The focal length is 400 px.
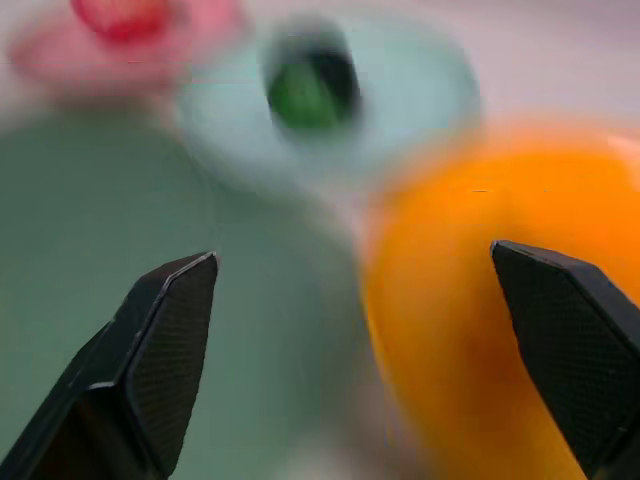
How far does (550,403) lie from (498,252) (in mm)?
36

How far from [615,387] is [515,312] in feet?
0.10

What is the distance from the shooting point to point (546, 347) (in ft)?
0.26

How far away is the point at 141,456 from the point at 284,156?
0.21 meters

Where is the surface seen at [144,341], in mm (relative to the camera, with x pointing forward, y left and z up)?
(62, 27, -16)

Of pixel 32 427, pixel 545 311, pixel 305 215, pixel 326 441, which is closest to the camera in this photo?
pixel 32 427

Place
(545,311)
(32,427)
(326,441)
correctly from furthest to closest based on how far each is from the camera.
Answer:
1. (326,441)
2. (545,311)
3. (32,427)

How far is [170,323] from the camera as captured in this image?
7.0cm

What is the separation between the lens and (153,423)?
2.48 inches

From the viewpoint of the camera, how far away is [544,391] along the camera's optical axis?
8.0 cm

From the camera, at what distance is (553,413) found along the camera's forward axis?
0.253 feet

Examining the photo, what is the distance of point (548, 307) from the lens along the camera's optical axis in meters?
0.08

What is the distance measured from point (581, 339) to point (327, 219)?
0.499 ft

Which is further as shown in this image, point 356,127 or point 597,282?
point 356,127

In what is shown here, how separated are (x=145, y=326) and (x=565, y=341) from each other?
7.5 centimetres

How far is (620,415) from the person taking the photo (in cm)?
6.0

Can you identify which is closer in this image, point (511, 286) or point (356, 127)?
point (511, 286)

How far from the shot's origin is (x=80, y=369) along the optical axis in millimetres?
59

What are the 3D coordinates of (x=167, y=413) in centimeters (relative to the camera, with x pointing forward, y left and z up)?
(6.7, 2.5, -3.0)

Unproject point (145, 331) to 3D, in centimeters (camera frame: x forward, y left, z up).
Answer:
(6.3, 2.7, -1.5)

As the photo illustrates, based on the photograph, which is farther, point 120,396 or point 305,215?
point 305,215

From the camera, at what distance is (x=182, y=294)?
3.01 inches
